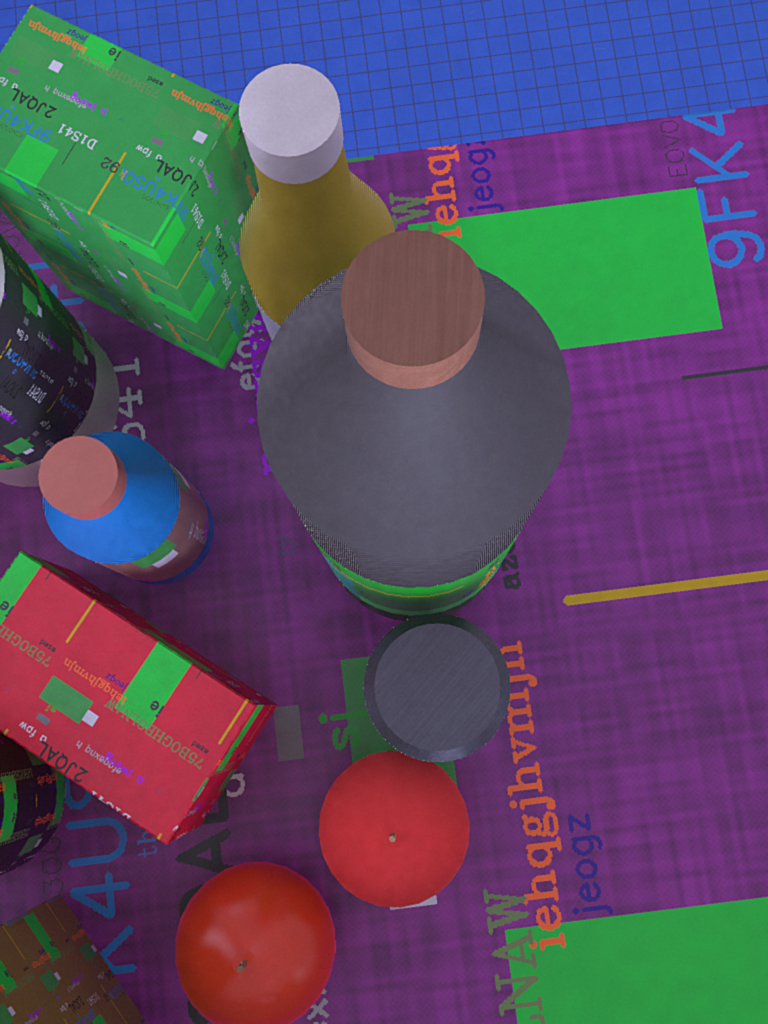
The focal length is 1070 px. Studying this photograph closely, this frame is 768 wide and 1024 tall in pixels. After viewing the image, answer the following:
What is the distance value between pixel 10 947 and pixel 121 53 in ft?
1.155

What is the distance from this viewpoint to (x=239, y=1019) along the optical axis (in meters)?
0.439

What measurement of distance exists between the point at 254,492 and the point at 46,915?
0.705ft

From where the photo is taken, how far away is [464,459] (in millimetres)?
264

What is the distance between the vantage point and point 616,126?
564mm

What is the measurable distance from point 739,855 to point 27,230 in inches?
16.97

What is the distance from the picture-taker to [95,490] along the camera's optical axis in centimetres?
40.3

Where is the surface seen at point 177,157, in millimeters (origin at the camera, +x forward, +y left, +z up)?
(404, 78, 133)

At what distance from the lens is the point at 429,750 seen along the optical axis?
380 mm

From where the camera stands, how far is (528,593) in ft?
1.714

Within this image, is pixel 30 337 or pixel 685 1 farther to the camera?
pixel 685 1

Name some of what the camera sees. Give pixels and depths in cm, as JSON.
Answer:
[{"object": "bottle", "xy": [125, 507], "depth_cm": 42.1}]

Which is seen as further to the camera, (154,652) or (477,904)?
(477,904)

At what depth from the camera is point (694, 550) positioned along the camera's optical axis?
0.524 meters

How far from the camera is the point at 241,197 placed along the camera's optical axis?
17.94 inches

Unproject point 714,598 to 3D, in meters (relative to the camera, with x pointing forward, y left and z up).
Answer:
(0.519, -0.160, -0.042)

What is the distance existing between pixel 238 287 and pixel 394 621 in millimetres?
176

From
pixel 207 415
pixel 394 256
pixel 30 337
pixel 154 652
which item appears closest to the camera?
pixel 394 256
